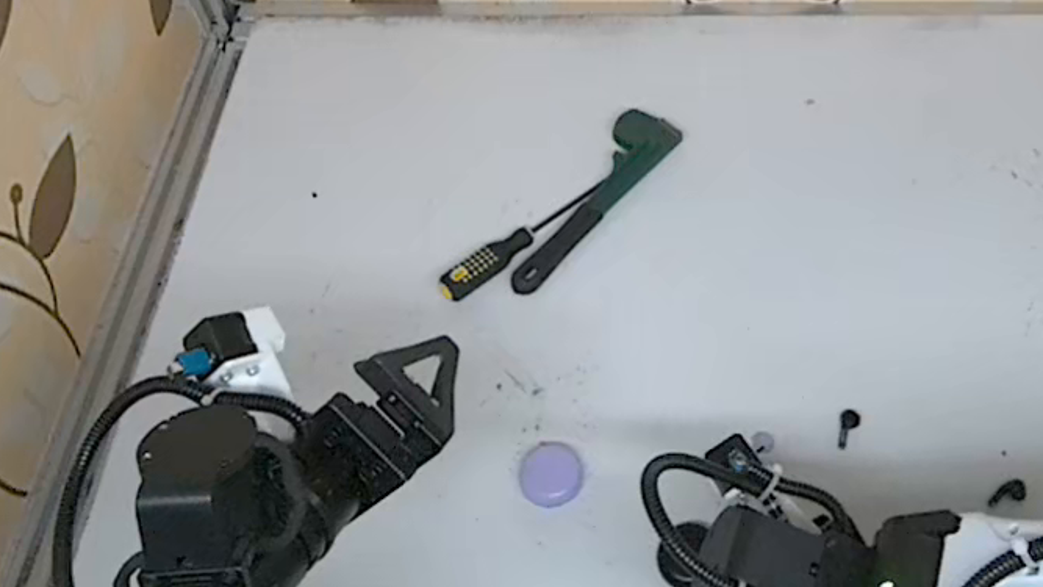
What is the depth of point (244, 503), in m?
0.571
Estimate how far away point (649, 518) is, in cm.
64.6
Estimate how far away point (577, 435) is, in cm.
93.2
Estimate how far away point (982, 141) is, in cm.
111.9
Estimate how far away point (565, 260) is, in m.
1.034
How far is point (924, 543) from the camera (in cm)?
61.0
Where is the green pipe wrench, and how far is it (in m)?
(646, 141), 1.097 m
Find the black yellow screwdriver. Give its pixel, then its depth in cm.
(485, 260), 100.8 cm
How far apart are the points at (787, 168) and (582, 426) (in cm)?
31.8
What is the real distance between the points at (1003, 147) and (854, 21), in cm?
22.1
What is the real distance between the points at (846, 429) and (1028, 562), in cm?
38.2
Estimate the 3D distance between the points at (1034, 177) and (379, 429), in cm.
67.0
